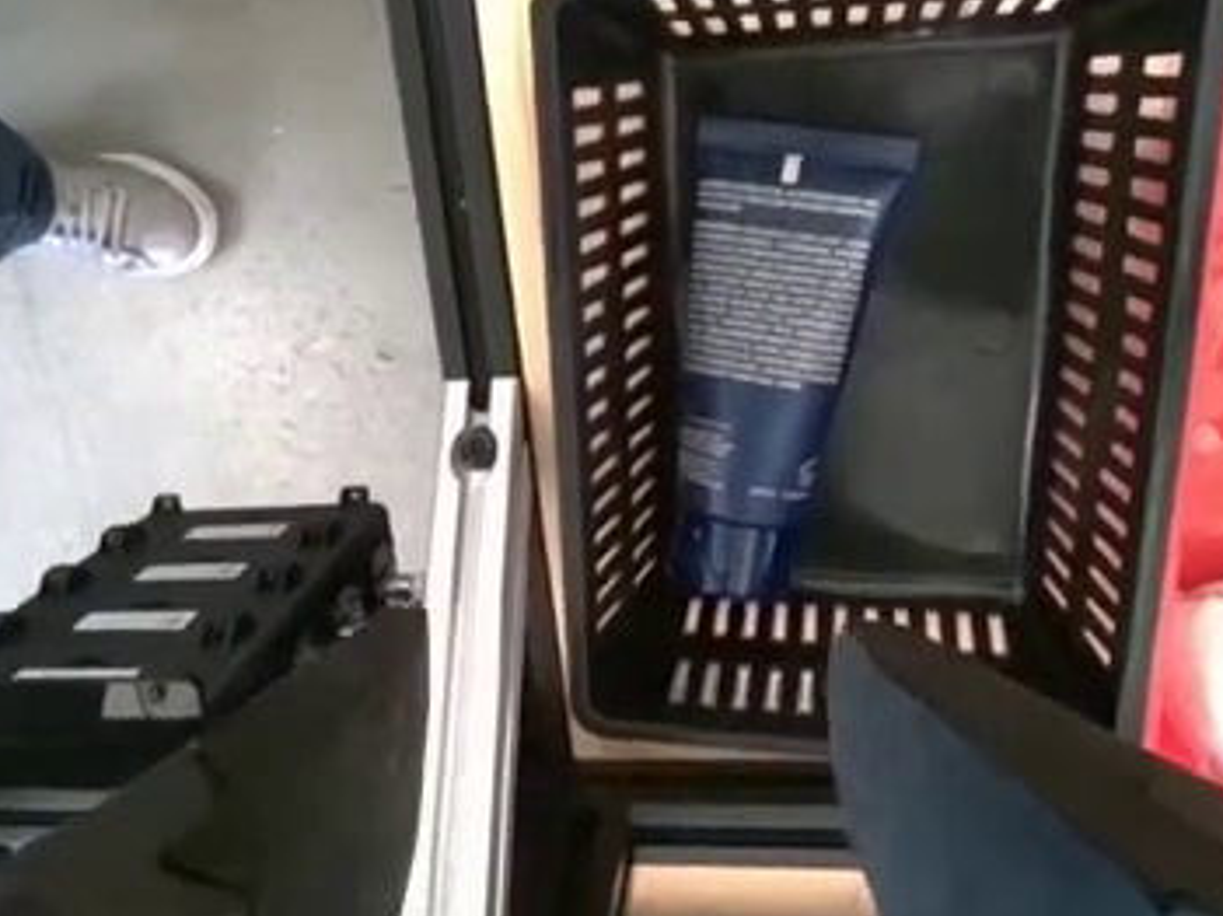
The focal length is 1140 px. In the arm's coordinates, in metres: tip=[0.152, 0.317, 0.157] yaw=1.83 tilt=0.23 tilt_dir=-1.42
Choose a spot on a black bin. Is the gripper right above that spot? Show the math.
Black bin: pixel (889, 36)
Going straight down, the gripper lands at: (730, 329)
Offset right in the picture ~ 0.027 m
Offset up in the picture ~ 0.060 m
Picture right, in the arm's axes = (cos(yaw), sin(yaw)) = (cos(1.83), sin(1.83)) = (-0.256, 0.967)
Picture up, in the arm's axes = (-sin(yaw), cos(yaw)) = (-0.967, -0.256)
Move = offset right * picture right + offset up * picture up = 0.027 * (-0.256, 0.967) + 0.060 * (-0.967, -0.256) = (-0.065, 0.011) m
New position = tip + move = (0.152, 0.317) + (-0.065, 0.011) = (0.087, 0.328) m
Distance to move = sqrt((-0.065)**2 + 0.011**2) = 0.066 m
Lined up (within 0.02 m)? 0.066 >= 0.02, so no
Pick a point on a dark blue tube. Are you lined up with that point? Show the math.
Dark blue tube: pixel (784, 351)
Going straight down, the gripper lands at: (730, 329)
Offset right in the picture ~ 0.011 m
Offset up in the picture ~ -0.004 m
Picture right, in the arm's axes = (cos(yaw), sin(yaw)) = (cos(1.83), sin(1.83)) = (-0.256, 0.967)
Picture up, in the arm's axes = (-sin(yaw), cos(yaw)) = (-0.967, -0.256)
Move = offset right * picture right + offset up * picture up = 0.011 * (-0.256, 0.967) + (-0.004) * (-0.967, -0.256) = (0.001, 0.012) m
New position = tip + move = (0.152, 0.317) + (0.001, 0.012) = (0.153, 0.329) m
Distance to move = sqrt(0.001**2 + 0.012**2) = 0.012 m
Lined up (within 0.02 m)? 0.012 < 0.02, so yes
